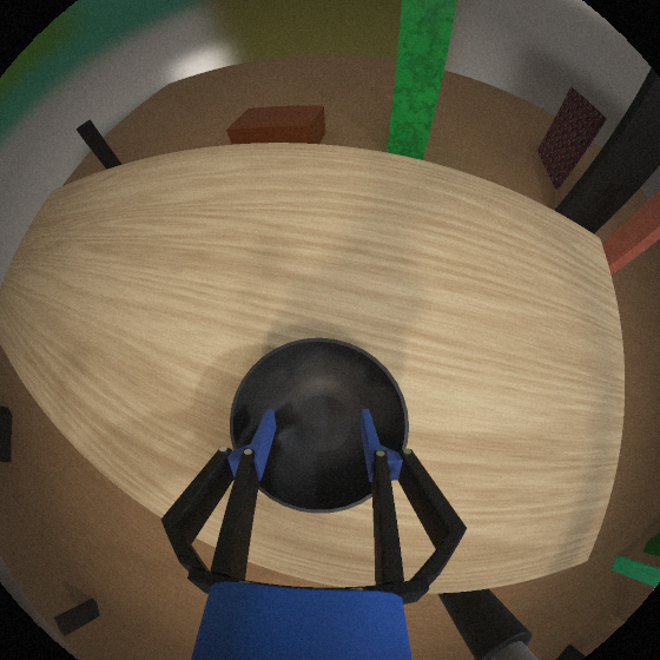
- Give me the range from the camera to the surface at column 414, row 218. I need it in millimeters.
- Around 298 millimetres.
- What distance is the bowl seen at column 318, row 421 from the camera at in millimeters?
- 228 millimetres or so.
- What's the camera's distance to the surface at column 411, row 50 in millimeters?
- Roughly 647 millimetres from the viewpoint.
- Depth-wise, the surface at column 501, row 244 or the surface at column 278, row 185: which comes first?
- The surface at column 501, row 244 is closer.
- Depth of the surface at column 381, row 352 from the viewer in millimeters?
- It's 249 millimetres away.
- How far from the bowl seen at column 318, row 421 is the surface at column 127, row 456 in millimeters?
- It comes to 249 millimetres.
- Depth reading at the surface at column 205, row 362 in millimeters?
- About 254 millimetres from the camera.
